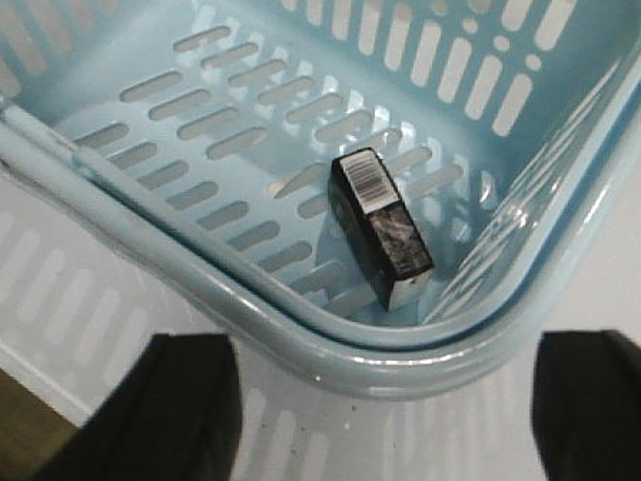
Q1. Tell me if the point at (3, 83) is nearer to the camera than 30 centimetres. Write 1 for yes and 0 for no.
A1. 0

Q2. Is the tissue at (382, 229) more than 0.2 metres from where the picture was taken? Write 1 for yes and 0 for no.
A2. 1

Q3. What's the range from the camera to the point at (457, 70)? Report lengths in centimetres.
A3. 38.3 centimetres

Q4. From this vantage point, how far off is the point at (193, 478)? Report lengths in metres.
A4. 0.088 metres

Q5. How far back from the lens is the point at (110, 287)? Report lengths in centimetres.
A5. 39.3 centimetres

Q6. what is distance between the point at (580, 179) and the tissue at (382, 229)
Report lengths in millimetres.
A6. 136 millimetres

